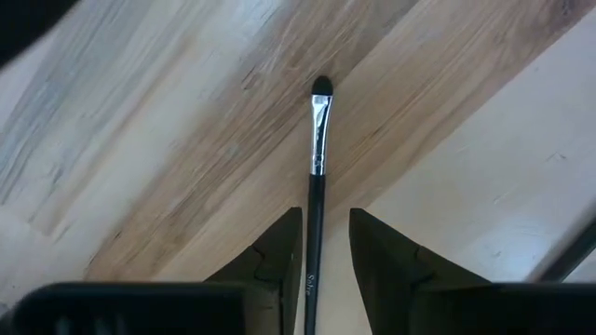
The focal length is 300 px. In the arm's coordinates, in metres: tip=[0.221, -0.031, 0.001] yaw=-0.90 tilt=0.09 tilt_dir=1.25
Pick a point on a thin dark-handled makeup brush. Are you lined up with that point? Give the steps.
Thin dark-handled makeup brush: at (321, 87)
Where the gripper would land: (326, 206)
Gap right in the picture ≈ -0.003 m
Gap up in the picture ≈ 0.047 m
Picture right, in the arm's axes = (cos(yaw), sin(yaw)) = (cos(-0.90), sin(-0.90)) = (0.622, -0.783)
Picture up, in the arm's axes = (-sin(yaw), cos(yaw)) = (0.783, 0.622)
Move = gap right * picture right + gap up * picture up = -0.003 * (0.622, -0.783) + 0.047 * (0.783, 0.622) = (0.035, 0.032) m
Target = tip + move = (0.221, -0.031) + (0.035, 0.032) = (0.256, 0.001) m
Length of the move = sqrt(0.035^2 + 0.032^2) = 0.047 m
Lined up (within 0.02 m)? 0.047 >= 0.02, so no
